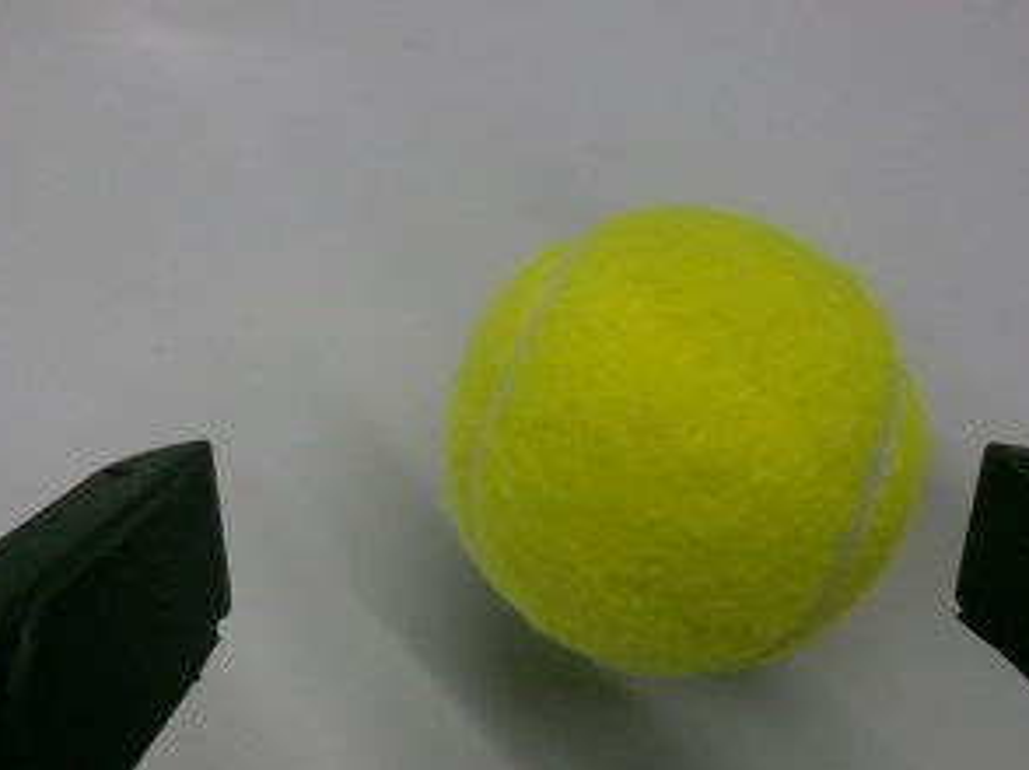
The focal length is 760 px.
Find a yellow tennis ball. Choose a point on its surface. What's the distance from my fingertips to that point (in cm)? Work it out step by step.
Where the fingertips would meet: pixel (587, 463), depth ≈ 11.2 cm
Yellow tennis ball: pixel (680, 435), depth ≈ 8.3 cm
Ahead = object depth - fingertip depth = 8.3 - 11.2 = -2.9 cm
Right of the fingertips ≈ 0.8 cm
Down from the fingertips ≈ -0.5 cm
Distance = sqrt(ahead^2 + right^2 + down^2) = sqrt((-2.9)^2 + 0.8^2 + (-0.5)^2) = 3.0 cm
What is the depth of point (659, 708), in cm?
13.3
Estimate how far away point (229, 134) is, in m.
0.179
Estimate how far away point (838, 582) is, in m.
0.090
